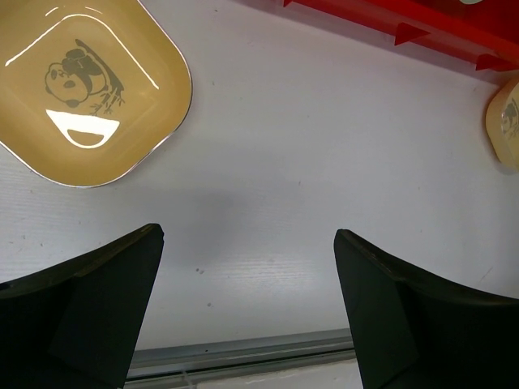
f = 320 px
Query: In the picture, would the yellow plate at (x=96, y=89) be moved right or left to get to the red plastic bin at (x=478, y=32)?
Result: right
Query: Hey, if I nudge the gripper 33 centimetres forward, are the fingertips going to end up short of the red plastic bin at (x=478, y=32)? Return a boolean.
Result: false
